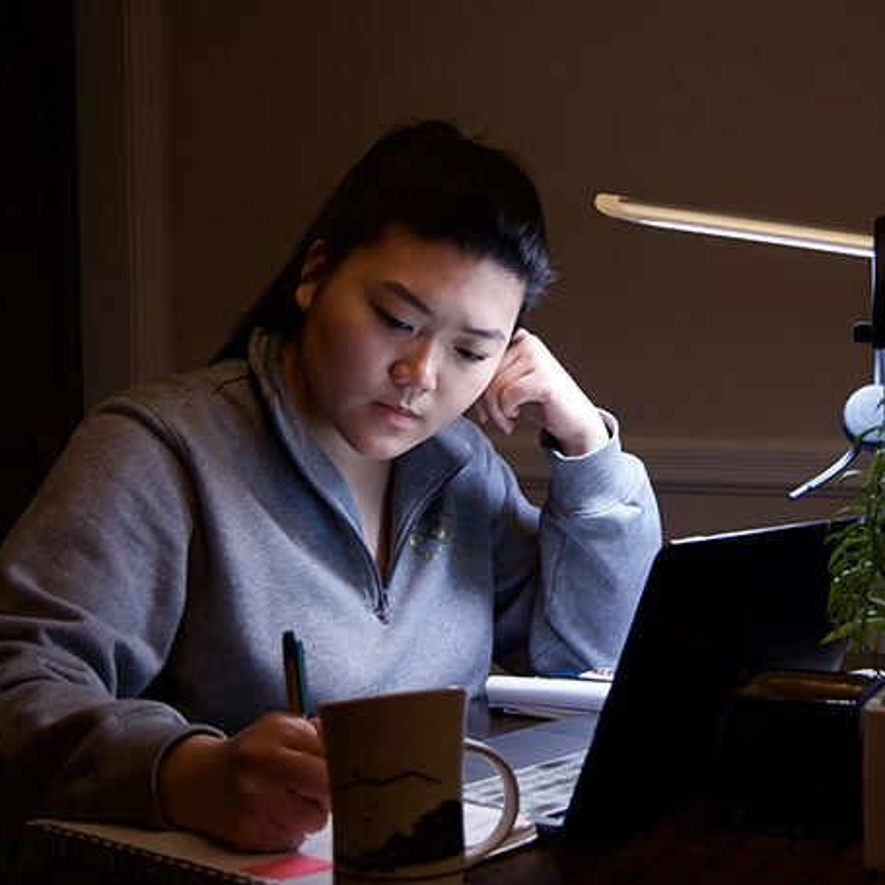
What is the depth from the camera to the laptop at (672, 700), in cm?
85.6
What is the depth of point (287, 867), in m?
0.725
